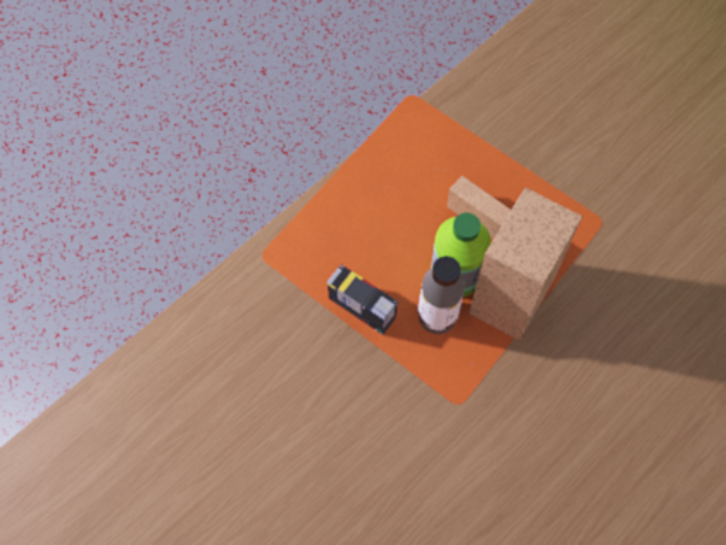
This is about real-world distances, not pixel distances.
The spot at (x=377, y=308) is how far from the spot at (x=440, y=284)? 99 mm.
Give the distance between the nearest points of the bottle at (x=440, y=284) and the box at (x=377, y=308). 26 mm.
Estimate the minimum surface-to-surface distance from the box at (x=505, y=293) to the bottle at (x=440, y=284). 14 mm.
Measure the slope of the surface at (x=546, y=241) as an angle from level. 0°.
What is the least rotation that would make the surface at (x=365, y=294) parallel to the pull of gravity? 89°.
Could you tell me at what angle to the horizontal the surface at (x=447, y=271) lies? 1°.
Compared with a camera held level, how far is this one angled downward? 66°.
